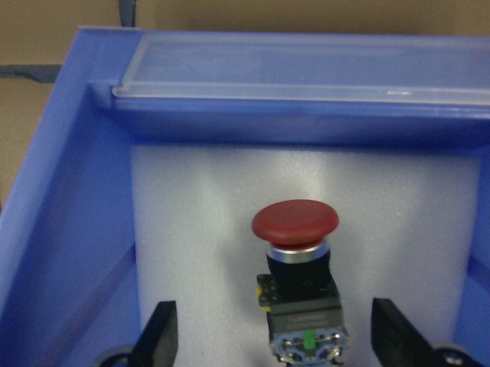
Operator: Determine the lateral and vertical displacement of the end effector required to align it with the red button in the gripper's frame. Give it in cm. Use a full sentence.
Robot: Relative to where the gripper currently aims, the red button lies 1cm to the right and 4cm up.
